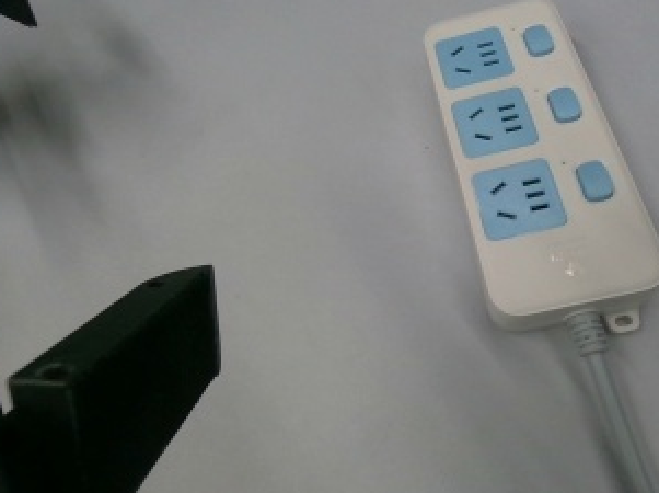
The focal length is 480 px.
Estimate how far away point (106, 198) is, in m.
0.29
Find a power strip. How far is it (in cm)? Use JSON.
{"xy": [572, 255], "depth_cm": 18.8}
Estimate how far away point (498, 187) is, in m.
0.21
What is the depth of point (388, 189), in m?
0.25
